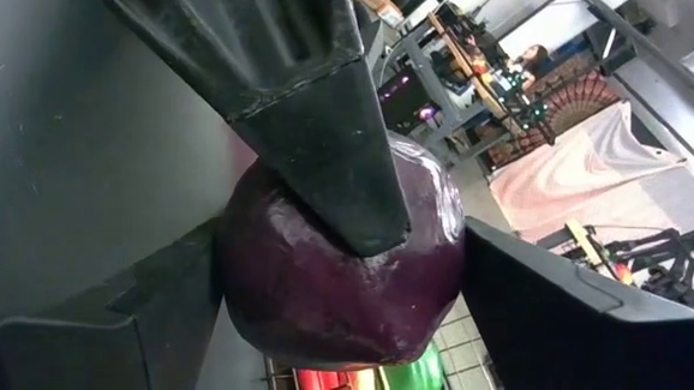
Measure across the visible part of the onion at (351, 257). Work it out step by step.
Actual size ≈ 5.6 cm
Edge pixels: (224, 283), (461, 236)
Size in pixels = √((461 − 224)² + (283 − 236)²) = 242 px
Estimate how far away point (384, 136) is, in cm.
7.5
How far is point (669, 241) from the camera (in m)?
2.424
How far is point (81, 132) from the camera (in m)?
0.314
